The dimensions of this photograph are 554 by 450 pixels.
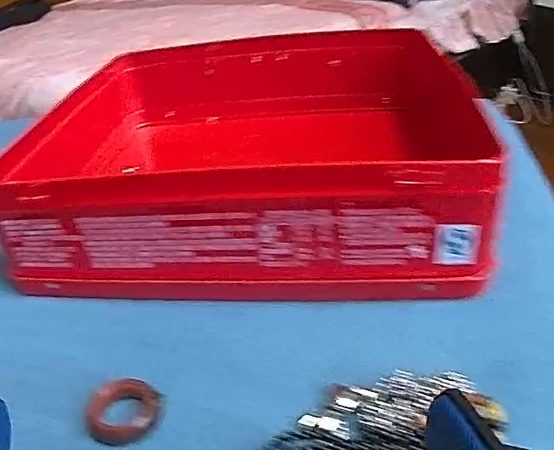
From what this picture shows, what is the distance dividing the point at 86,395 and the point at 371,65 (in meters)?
0.311

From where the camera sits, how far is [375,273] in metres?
0.219

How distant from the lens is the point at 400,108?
0.397 metres

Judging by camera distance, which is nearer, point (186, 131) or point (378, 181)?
point (378, 181)

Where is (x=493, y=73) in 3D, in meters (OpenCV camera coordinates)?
(0.770, -0.530, 1.680)

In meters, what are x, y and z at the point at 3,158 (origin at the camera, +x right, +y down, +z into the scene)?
(-0.140, -0.036, 0.244)

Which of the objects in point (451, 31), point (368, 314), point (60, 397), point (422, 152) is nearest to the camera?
point (60, 397)

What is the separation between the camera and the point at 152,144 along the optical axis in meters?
0.398

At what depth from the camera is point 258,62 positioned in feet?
1.291

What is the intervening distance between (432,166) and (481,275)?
0.059m

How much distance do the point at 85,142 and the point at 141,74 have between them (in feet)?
0.313

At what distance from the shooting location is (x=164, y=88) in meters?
0.411

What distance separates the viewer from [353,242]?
211 millimetres

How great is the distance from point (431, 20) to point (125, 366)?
4.493 ft

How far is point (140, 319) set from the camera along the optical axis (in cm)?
22.9

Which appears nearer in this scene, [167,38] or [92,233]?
[92,233]

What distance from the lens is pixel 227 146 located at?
0.382 meters

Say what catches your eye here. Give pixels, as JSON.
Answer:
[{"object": "ring", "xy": [123, 407]}]
